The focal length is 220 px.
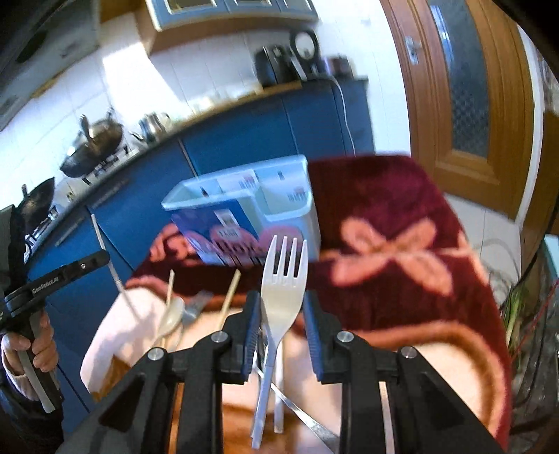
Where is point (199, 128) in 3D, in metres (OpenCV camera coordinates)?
(-0.272, -0.387, 0.615)

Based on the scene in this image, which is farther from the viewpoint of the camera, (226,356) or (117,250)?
(117,250)

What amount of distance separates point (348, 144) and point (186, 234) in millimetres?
1188

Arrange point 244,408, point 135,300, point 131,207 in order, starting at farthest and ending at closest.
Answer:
point 131,207, point 135,300, point 244,408

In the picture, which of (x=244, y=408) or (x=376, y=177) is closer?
(x=244, y=408)

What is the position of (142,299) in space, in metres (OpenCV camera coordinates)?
(-0.231, 0.095, 0.297)

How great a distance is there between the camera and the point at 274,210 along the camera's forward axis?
28.4 centimetres

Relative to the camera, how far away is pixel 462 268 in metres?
0.174

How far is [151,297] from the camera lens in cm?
29.3

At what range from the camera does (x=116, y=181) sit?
49.5cm

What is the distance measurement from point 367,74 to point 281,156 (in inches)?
36.87

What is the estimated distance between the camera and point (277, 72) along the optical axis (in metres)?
0.881

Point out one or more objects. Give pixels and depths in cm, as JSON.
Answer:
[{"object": "knife handle", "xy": [300, 416], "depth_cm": 12.9}, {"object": "white plastic fork", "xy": [284, 279], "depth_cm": 13.0}, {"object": "beige spoon", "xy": [172, 320], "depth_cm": 24.6}, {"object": "box", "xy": [245, 210], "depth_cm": 21.3}]

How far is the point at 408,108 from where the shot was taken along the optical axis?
0.951 meters

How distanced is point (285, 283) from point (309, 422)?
0.118 m

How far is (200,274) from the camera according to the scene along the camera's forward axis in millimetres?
300

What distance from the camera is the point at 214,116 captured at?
62.7cm

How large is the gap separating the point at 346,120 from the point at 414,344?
1256 mm
